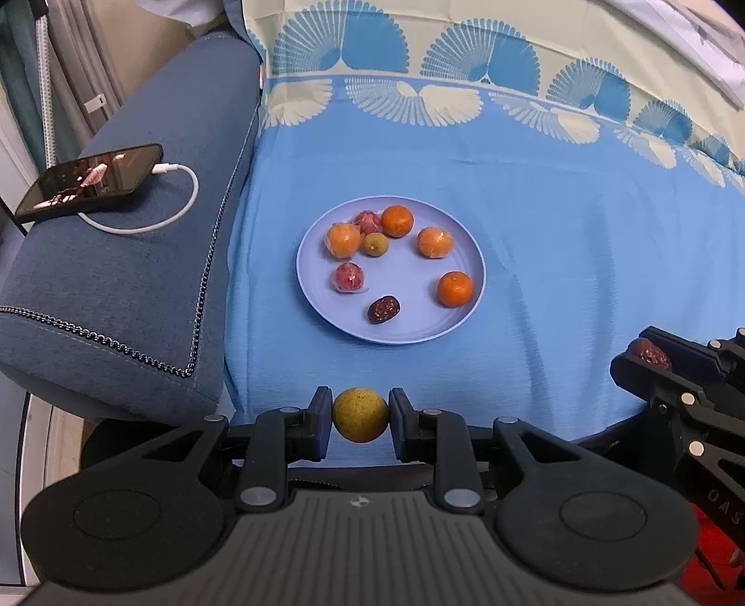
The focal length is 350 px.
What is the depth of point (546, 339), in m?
0.34
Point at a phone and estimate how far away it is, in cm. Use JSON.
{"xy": [91, 179], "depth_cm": 22.0}
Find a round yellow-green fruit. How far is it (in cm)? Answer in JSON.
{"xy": [359, 414], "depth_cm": 12.9}
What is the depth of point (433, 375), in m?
0.32
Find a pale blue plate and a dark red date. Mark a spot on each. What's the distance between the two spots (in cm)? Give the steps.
Pale blue plate: at (460, 321), depth ~ 32.6 cm
Dark red date: at (383, 308), depth ~ 33.3 cm
Gap in the image plane ~ 7.5 cm
Depth gap = 33.3 - 32.6 = 0.7 cm
Total distance = sqrt(gap in the image plane**2 + depth gap**2) = sqrt(7.5**2 + 0.7**2) = 7.5 cm
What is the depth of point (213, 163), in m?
0.35
